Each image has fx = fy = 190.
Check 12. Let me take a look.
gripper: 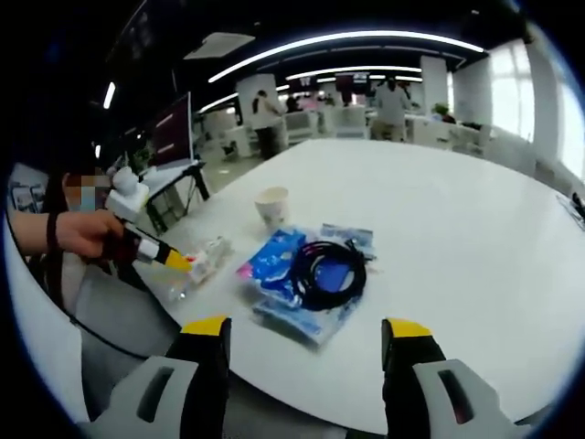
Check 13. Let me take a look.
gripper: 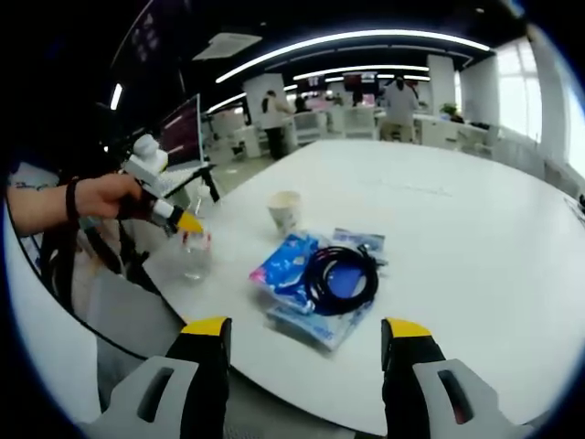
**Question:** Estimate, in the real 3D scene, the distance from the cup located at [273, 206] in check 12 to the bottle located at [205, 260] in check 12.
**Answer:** Estimated: 16.2 centimetres.

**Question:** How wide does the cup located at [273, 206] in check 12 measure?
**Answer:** Somewhere near 6.0 centimetres.

